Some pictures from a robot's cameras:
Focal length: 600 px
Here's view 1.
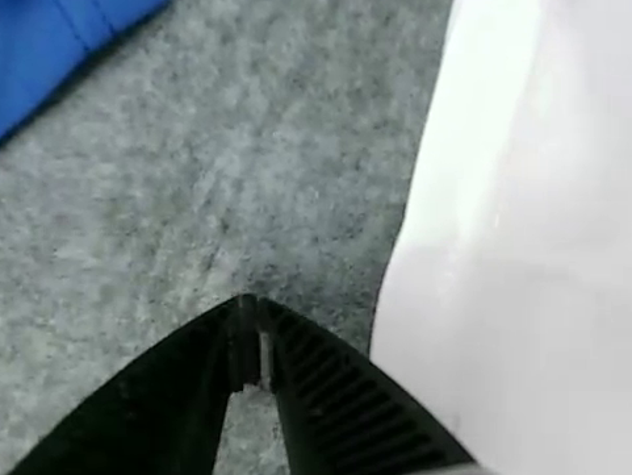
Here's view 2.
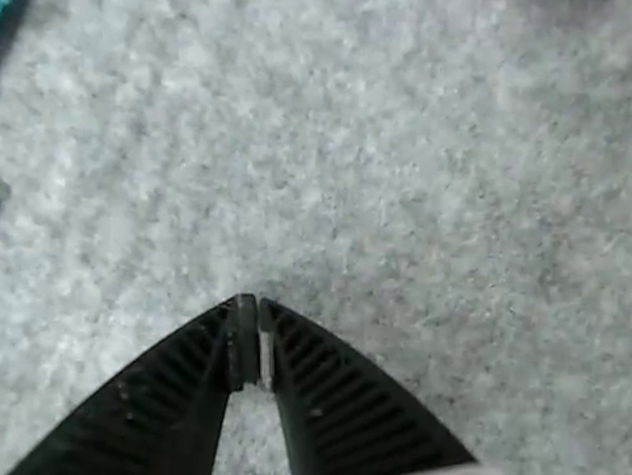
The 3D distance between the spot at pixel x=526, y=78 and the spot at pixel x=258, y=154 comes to 0.05 meters.
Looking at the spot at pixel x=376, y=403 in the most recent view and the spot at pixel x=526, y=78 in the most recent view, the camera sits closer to the spot at pixel x=376, y=403 in the most recent view.
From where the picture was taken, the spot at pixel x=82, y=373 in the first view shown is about 0.13 meters away.
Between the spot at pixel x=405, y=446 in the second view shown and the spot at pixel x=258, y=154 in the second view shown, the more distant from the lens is the spot at pixel x=258, y=154 in the second view shown.
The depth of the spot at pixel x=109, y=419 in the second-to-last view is 0.09 meters.
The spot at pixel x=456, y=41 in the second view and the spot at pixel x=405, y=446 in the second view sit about 0.07 meters from each other.
